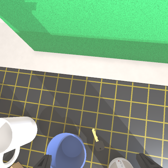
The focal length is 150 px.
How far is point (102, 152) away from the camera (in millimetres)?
369

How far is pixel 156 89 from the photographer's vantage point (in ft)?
1.262

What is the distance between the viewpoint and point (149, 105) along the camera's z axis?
379 millimetres

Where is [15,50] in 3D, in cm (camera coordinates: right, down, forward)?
(-57.5, -27.8, 125.5)

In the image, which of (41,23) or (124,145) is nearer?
(124,145)

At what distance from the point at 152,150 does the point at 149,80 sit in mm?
831

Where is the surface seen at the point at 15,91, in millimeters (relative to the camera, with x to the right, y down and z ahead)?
(-193, 21, 418)

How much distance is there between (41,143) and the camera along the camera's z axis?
0.386m

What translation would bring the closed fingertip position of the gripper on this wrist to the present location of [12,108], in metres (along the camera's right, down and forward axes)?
(-0.202, 0.020, 0.309)

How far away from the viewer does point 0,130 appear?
0.344m

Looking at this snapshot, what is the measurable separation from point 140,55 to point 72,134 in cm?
88.5

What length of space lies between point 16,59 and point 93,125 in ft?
3.539

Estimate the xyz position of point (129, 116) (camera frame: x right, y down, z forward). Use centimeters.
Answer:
(11.2, 8.1, 37.9)

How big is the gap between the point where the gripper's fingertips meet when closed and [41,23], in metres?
0.830

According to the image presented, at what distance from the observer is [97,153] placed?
370 millimetres

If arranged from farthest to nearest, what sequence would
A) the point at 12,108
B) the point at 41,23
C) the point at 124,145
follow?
the point at 41,23
the point at 12,108
the point at 124,145

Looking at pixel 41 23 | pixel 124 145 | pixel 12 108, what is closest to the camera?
pixel 124 145

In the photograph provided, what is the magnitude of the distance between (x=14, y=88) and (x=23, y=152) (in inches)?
6.77

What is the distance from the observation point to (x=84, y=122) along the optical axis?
0.386 m

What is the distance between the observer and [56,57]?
121.0 cm

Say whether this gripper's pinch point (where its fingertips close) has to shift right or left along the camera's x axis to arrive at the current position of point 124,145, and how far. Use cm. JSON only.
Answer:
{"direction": "right", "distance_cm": 9.1}

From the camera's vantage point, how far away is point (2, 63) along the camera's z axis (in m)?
1.244

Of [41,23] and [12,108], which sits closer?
[12,108]

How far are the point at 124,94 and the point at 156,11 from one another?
0.417 metres

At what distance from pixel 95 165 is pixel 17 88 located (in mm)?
287
